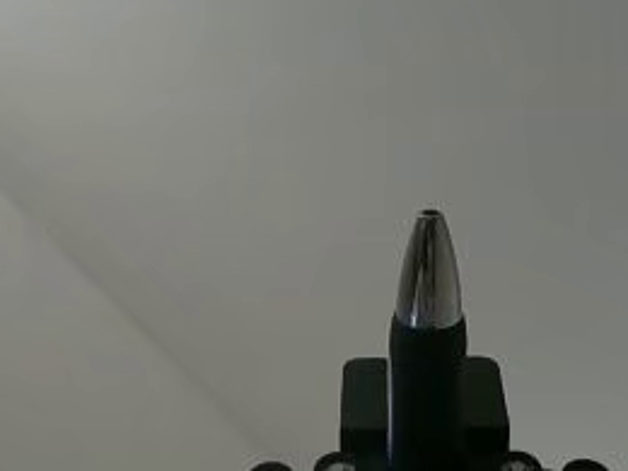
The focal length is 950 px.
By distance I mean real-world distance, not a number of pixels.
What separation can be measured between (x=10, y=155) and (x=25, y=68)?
0.490ft

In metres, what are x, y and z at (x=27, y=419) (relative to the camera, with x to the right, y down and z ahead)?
(-0.246, 0.158, 0.840)

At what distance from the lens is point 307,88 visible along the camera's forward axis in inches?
21.08

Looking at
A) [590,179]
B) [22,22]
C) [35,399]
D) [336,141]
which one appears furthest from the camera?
[35,399]

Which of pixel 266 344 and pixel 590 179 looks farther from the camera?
pixel 266 344

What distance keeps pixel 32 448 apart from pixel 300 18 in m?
0.50

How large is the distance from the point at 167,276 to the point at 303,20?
38.2cm

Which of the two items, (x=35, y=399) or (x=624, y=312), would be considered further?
(x=35, y=399)

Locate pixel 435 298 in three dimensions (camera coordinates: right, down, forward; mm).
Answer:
(19, 10, 147)

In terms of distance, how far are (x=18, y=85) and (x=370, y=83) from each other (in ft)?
1.26

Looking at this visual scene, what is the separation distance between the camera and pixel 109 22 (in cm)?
62.1

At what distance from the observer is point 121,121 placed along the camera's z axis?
0.70 metres

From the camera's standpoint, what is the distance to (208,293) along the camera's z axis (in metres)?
0.80

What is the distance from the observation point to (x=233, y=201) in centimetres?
67.3

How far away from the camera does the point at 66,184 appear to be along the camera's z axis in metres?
0.84

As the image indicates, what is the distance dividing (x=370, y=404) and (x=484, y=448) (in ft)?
0.07

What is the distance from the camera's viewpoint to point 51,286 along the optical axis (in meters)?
0.89

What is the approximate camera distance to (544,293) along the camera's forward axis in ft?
1.72

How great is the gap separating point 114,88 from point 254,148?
0.13 metres

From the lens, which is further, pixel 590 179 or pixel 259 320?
pixel 259 320

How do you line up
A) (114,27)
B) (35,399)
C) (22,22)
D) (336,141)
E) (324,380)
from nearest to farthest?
(336,141) < (114,27) < (22,22) < (324,380) < (35,399)

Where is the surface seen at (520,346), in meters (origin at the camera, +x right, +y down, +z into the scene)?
(0.124, 0.067, 0.571)

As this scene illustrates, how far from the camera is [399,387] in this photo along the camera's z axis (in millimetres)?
152
